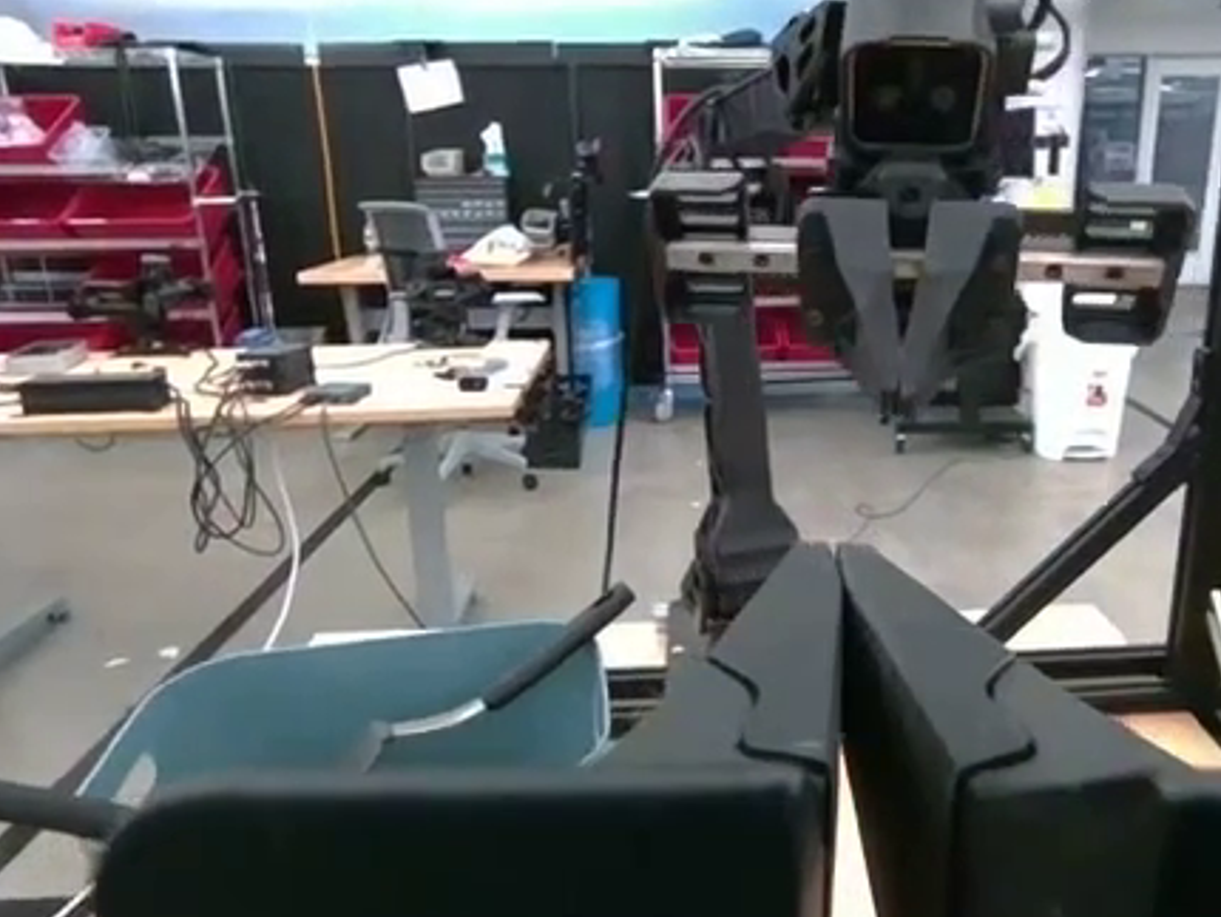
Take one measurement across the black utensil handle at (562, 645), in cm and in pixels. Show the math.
Physical size ≈ 11.8 cm
Edge pixels: (487, 708), (629, 590)
Size in pixels = √((629 − 487)² + (708 − 590)²) = 185 px
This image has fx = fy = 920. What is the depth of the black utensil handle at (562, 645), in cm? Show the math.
Distance = focal length × physical size ÷ size in pixels = 920 × 11.8 ÷ 185 = 58.7 cm
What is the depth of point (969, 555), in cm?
307.3
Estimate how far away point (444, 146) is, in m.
4.686
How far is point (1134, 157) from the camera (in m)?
5.085
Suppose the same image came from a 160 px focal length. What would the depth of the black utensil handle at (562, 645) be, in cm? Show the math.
Distance = focal length × physical size ÷ size in pixels = 160 × 11.8 ÷ 185 = 10.2 cm
